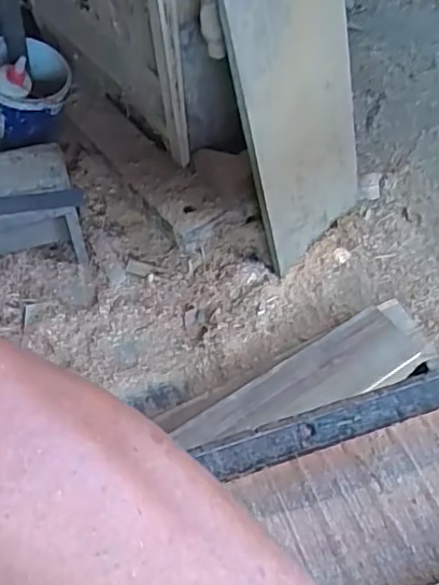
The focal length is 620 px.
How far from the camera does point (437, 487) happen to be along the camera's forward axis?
0.465 m

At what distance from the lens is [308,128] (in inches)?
40.26

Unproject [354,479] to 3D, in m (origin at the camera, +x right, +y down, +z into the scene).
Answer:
(0.101, 0.140, 0.467)

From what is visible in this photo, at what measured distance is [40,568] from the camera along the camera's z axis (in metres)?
0.157

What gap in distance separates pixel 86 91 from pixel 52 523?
1.215m

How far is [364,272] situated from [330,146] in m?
0.258

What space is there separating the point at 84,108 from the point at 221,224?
0.418 m

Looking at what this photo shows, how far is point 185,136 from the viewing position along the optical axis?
1.007m

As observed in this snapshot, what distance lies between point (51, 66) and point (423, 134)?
813mm

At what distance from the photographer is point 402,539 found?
0.443m

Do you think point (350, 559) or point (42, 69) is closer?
point (350, 559)

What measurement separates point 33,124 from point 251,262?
0.499 metres

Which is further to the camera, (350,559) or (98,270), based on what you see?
(98,270)

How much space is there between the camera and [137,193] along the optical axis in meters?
1.165

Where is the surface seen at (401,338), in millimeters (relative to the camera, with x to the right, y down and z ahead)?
(309, 77, 1060)

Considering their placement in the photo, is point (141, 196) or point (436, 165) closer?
point (141, 196)

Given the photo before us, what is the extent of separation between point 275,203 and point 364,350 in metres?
0.289

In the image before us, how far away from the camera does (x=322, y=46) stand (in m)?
0.966

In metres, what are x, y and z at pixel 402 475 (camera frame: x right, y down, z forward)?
(0.137, 0.137, 0.469)

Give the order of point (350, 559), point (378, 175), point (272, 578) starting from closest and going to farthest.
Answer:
1. point (272, 578)
2. point (350, 559)
3. point (378, 175)

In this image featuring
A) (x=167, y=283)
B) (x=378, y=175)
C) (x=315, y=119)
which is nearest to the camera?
(x=315, y=119)

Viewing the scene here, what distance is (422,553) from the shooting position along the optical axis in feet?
1.436

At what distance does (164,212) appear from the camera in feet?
3.659
